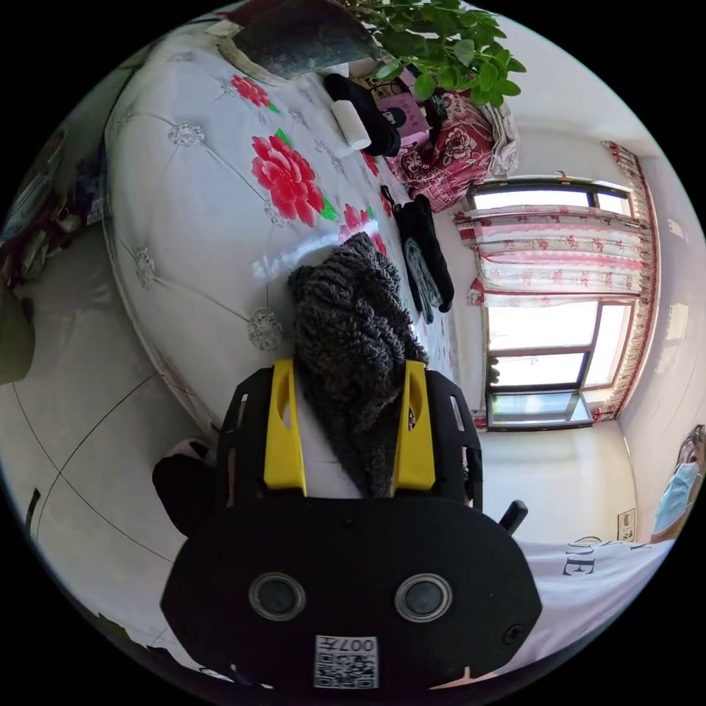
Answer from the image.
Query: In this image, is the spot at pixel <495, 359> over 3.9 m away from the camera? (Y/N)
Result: N.
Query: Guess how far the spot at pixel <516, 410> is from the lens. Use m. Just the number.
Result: 2.15
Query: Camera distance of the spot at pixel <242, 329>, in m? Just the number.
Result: 0.13
